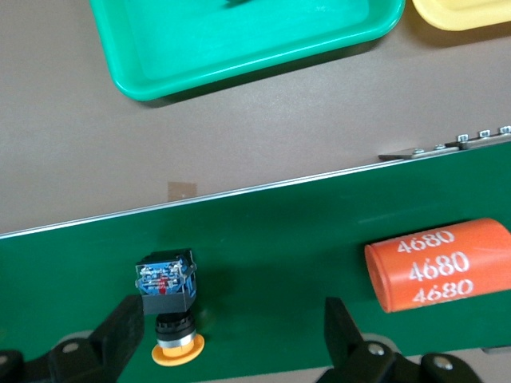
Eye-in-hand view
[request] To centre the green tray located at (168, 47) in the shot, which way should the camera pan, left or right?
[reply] Left
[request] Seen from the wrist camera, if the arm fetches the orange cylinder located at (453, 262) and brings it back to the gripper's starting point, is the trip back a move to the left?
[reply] Yes
